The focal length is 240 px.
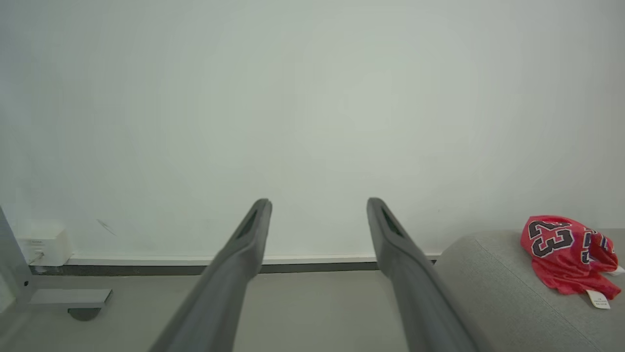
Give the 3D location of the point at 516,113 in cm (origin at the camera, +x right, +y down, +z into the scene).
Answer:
(61.2, -22.3, 69.0)

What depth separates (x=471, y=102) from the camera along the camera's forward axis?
2.127 ft

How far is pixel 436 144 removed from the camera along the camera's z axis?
686 millimetres

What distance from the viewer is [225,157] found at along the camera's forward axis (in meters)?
0.59

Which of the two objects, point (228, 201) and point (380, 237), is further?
point (228, 201)

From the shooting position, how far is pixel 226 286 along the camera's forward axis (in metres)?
0.07

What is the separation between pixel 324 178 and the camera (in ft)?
2.19

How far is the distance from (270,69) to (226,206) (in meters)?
0.36

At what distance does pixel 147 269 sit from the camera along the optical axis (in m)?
0.68

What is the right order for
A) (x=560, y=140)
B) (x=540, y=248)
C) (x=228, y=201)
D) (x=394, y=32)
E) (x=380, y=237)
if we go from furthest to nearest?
(x=560, y=140)
(x=228, y=201)
(x=394, y=32)
(x=540, y=248)
(x=380, y=237)

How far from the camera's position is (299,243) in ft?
2.46

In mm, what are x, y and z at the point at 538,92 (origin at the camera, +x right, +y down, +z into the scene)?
(669, -283, 671)

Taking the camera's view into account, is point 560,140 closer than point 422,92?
No

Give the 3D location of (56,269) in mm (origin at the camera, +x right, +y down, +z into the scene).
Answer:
(-698, 223, 605)

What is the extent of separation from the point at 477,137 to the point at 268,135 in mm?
617

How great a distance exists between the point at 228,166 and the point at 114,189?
0.932ft

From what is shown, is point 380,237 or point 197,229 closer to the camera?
point 380,237

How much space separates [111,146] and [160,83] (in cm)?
19.2

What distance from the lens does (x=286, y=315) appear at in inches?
26.07

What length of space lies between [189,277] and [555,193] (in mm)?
1344

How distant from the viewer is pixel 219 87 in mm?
520

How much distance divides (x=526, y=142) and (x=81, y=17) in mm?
1196

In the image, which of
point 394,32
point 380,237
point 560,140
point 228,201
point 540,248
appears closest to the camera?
point 380,237
